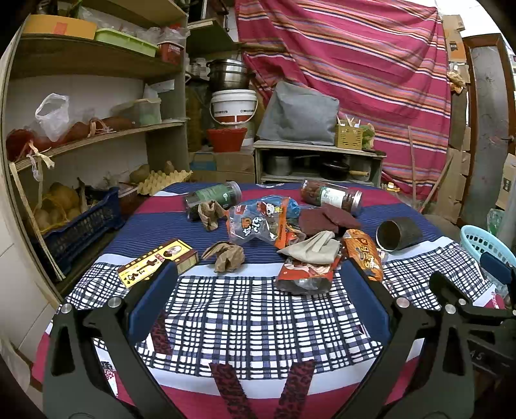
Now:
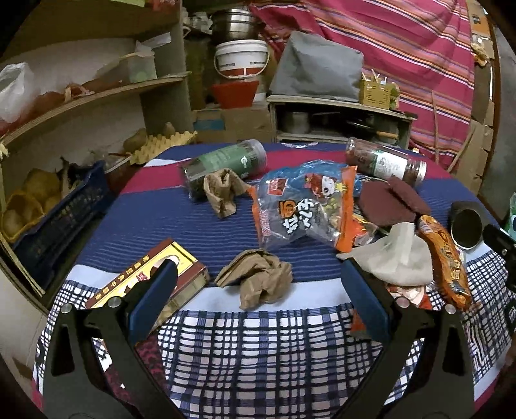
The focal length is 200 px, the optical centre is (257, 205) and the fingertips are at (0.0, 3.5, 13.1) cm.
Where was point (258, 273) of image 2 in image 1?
[225, 251]
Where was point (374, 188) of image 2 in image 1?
[311, 212]
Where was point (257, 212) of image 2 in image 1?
[228, 224]
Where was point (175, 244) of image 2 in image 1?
[179, 240]
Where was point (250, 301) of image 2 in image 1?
[220, 267]
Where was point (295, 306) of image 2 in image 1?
[246, 275]
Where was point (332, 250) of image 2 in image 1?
[274, 249]
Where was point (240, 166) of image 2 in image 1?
[223, 199]
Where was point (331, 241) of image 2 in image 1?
[272, 242]
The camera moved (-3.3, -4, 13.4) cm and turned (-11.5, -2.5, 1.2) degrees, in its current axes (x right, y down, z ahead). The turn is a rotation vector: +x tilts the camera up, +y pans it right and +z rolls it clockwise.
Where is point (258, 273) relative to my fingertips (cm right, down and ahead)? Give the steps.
In image 1: (225, 251)
Lens distortion: small
Without the rotation = (225, 251) rotated by (11.5, 2.5, -1.2) degrees = (235, 210)
Parallax in y = 210 - 273 = -63 px
Pixels from centre = 210 - 205 = 5 px
Depth = (focal length · move down - pixels from centre · move ahead) / parallax = (200 · (-4) - 5 · 13.4) / (-63) = (-800 - 67) / (-63) = -867 / (-63) = 13.8 cm
Right of the camera ≈ 0.1 cm
Down from the camera ≈ 4.9 cm
From the fingertips = (right, down, depth) - fingertips = (0.1, 4.9, 13.8) - (0.0, 3.5, 13.1) = (0.1, 1.4, 0.7) cm
Between the fingers? maybe
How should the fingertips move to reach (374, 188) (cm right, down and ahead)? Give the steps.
In image 1: (311, 212)
Lens distortion: too large to triangulate
Estimated depth ≈ 22.5 cm
Right of the camera ≈ 14.9 cm
Down from the camera ≈ -2.2 cm
From the fingertips = (right, down, depth) - fingertips = (14.9, -2.2, 22.5) - (0.0, 3.5, 13.1) = (14.9, -5.7, 9.4) cm
Between the fingers? no
